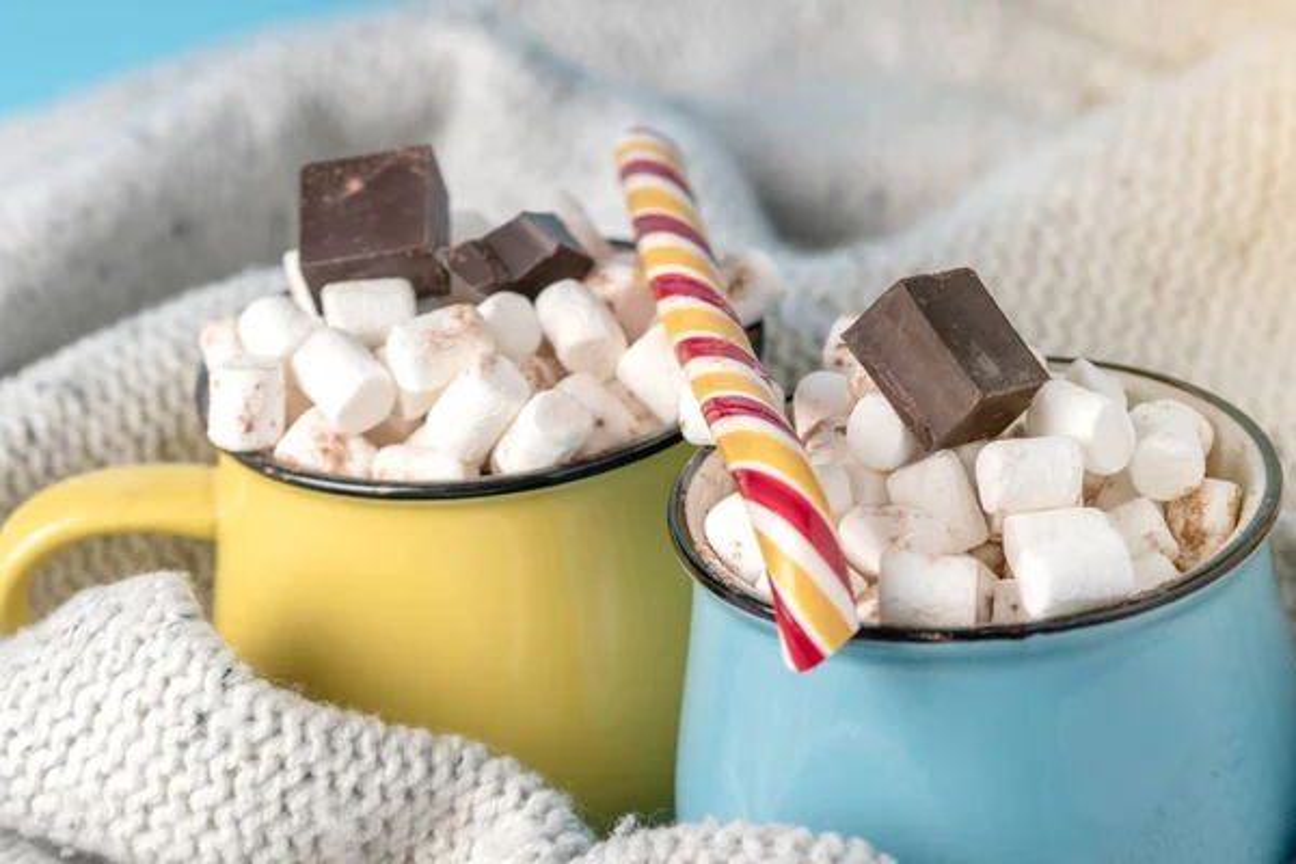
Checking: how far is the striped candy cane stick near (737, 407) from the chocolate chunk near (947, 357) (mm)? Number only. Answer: 31
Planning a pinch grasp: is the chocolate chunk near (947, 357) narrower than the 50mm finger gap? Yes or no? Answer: Yes.
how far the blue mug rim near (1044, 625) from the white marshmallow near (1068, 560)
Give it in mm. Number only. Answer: 9
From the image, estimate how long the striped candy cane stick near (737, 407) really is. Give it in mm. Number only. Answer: 79
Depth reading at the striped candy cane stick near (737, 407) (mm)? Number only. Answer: 369
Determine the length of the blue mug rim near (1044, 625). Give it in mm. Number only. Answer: 79
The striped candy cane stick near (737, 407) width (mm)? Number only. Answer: 10
